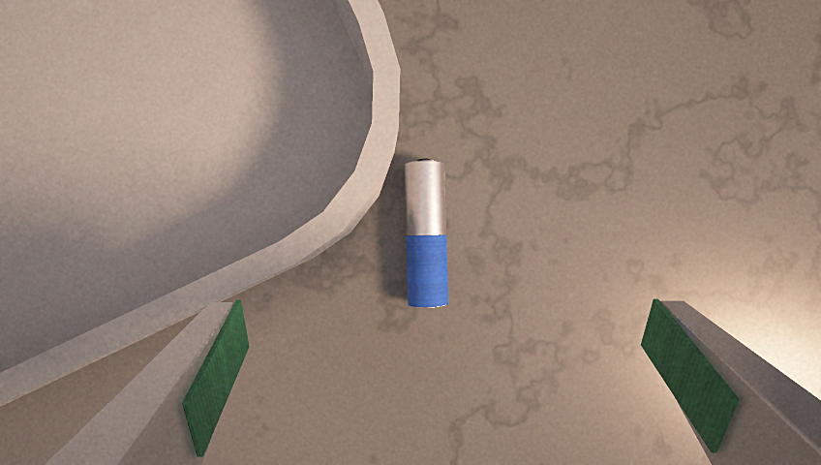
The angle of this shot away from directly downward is 4 degrees.
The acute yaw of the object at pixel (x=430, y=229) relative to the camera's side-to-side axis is 88 degrees.
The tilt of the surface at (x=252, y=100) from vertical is 90 degrees.
